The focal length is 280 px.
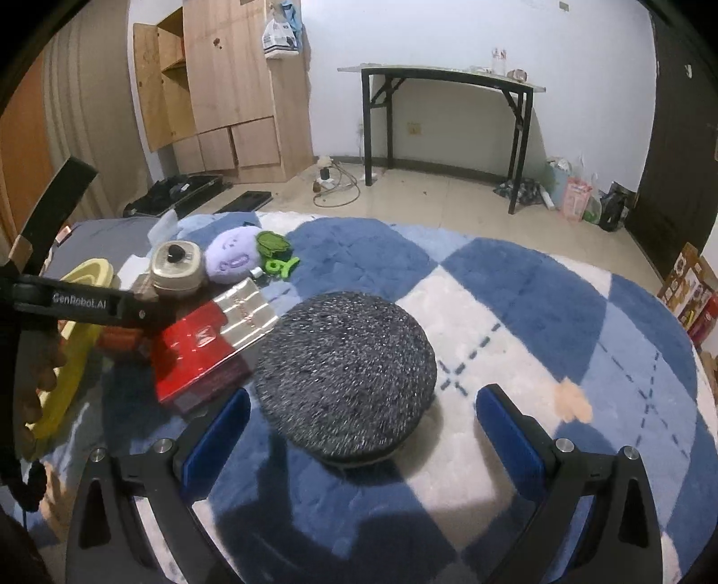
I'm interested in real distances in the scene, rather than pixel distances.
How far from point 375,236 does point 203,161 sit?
218.3cm

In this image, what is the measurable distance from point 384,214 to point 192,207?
1.25 metres

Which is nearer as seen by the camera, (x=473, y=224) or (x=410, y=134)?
(x=473, y=224)

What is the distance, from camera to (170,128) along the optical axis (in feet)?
5.00

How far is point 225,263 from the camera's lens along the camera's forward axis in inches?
7.31

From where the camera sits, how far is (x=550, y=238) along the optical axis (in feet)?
3.88

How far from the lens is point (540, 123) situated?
1.22 metres

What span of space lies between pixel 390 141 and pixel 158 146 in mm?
1760

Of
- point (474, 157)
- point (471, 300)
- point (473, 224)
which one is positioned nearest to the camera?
point (471, 300)

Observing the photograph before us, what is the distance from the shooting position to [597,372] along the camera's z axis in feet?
0.37

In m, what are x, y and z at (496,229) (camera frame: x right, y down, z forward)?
(0.676, -0.370, 1.236)

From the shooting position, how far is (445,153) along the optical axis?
163.8cm

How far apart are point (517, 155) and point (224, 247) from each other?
189.6 centimetres

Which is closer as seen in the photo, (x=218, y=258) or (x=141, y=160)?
(x=218, y=258)

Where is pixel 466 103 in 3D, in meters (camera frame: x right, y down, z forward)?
(0.674, -1.258, 1.343)

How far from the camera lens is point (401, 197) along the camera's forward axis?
146.3cm

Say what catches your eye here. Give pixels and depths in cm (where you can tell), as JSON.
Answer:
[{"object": "plush toy", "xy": [234, 261], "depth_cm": 18.8}, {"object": "green clip", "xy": [281, 267], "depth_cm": 20.0}, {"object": "tin", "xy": [175, 270]}, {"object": "basin", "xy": [67, 355]}]

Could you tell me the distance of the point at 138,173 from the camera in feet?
5.06
